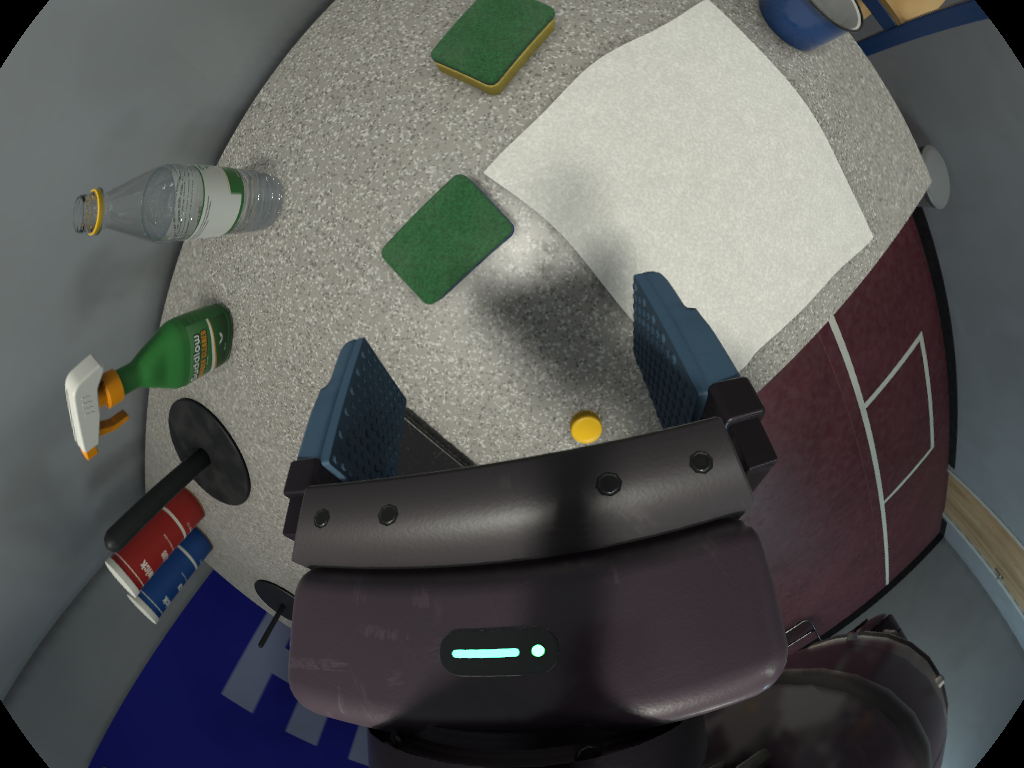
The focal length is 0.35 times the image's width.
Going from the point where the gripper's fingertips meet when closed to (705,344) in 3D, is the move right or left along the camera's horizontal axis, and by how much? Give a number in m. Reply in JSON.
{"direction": "right", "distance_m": 0.052}

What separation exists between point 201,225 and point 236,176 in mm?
56

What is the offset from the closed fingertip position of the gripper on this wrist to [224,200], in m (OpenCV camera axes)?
(-0.231, -0.134, 0.072)

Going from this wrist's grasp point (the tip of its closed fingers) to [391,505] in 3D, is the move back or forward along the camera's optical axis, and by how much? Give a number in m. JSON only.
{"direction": "back", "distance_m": 0.063}

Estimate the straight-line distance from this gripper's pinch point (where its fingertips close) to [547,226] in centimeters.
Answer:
19.5

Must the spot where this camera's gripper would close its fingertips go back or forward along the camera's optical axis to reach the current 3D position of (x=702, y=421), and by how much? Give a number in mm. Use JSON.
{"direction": "back", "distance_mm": 66}

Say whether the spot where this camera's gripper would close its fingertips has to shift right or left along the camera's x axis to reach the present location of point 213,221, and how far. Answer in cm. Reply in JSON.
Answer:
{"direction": "left", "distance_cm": 24.0}

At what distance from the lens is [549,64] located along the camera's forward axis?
8.79 inches

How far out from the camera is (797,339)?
0.971 ft

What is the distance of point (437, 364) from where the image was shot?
0.339m

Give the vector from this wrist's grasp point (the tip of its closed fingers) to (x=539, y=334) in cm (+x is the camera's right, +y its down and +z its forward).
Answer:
(2.7, -2.9, 19.0)

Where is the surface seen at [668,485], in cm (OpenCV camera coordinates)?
(2.7, 1.8, 5.8)

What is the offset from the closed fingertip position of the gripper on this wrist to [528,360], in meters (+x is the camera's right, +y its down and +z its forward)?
(0.018, -0.007, 0.200)

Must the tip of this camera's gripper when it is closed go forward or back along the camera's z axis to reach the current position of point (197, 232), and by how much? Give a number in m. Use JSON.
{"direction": "forward", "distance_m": 0.065}

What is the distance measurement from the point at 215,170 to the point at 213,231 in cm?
5.3

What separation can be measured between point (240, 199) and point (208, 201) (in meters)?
0.038

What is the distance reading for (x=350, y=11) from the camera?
7.75 inches

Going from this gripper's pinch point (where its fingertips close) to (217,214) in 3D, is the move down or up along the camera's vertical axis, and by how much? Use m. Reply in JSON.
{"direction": "up", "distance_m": 0.122}

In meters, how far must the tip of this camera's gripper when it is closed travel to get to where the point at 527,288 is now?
0.188

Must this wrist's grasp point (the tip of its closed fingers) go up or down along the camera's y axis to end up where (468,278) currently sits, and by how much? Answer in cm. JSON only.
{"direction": "up", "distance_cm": 7.7}
